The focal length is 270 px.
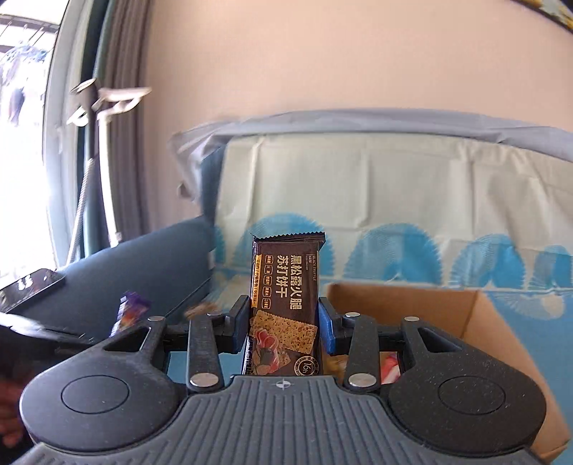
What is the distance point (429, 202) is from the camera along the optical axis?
638 millimetres

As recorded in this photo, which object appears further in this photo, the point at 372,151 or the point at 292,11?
the point at 292,11

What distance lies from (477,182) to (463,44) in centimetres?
57.7

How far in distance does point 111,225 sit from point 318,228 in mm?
688

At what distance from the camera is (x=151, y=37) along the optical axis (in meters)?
0.852

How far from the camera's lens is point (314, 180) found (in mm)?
700

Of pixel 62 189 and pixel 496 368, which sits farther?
pixel 62 189

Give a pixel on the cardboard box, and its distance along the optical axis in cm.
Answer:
[480,322], 34.8 cm

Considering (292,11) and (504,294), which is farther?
(292,11)

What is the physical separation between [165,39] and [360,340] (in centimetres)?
131.5

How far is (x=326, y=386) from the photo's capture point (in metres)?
0.055

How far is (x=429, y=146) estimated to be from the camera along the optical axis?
2.065 ft

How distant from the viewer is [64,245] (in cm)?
88.5

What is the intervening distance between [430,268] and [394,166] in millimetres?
290

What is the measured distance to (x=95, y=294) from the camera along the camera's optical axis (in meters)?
0.350

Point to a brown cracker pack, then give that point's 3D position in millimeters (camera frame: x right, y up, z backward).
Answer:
[286,285], at (2, -25, -144)

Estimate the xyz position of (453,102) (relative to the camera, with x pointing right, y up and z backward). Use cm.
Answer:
(58.3, 47.3, -69.3)

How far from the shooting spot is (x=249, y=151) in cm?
74.5

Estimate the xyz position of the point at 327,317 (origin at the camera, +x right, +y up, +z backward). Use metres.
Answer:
(0.019, -0.033, -0.111)
